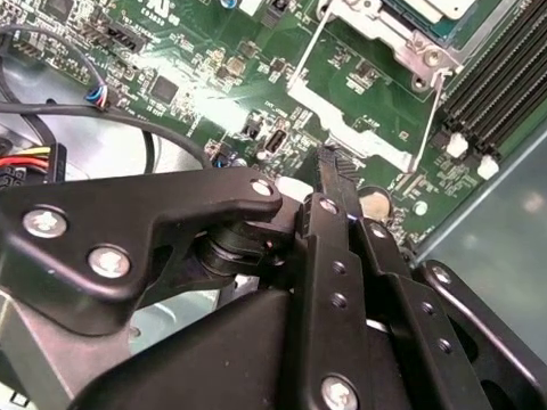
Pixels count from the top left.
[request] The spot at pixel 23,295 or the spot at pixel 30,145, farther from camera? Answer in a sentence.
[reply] Between the spot at pixel 23,295 and the spot at pixel 30,145, the object deeper in the scene is the spot at pixel 30,145.
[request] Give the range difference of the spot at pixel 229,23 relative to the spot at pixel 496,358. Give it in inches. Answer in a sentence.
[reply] In this image, the spot at pixel 229,23 is behind the spot at pixel 496,358 by roughly 4.1in.
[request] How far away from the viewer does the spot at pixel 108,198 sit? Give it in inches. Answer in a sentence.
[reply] Along the camera's viewing axis, the spot at pixel 108,198 is 3.4in out.
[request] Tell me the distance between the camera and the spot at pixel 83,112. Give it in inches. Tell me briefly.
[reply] The camera depth at the spot at pixel 83,112 is 8.6in.
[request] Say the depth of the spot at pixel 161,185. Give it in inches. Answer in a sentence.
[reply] The distance between the lens and the spot at pixel 161,185 is 3.9in.
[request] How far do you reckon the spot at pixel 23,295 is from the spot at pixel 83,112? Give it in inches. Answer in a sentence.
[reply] The direct distance between the spot at pixel 23,295 and the spot at pixel 83,112 works out to 6.6in.
